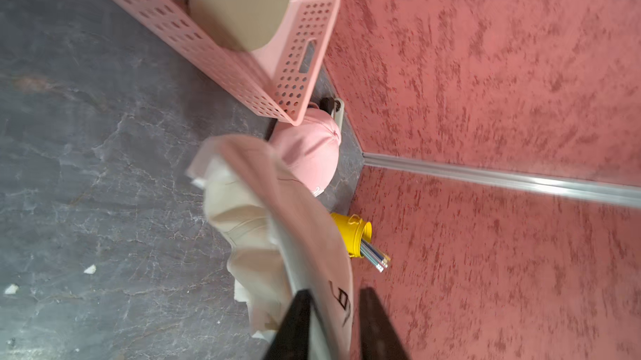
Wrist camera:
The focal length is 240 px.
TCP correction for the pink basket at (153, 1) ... 0.158 meters left and 0.115 meters up
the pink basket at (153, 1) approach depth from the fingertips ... 0.183 meters
